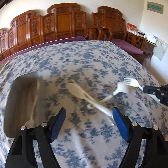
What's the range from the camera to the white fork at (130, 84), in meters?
0.204 m
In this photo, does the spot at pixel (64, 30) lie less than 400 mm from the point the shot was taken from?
Nope
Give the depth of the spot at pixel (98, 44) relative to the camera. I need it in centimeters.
56.4 cm
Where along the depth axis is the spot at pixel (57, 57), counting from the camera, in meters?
0.398 m
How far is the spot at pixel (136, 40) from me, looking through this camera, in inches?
39.0 in
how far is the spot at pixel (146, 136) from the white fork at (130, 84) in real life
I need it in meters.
0.177 m
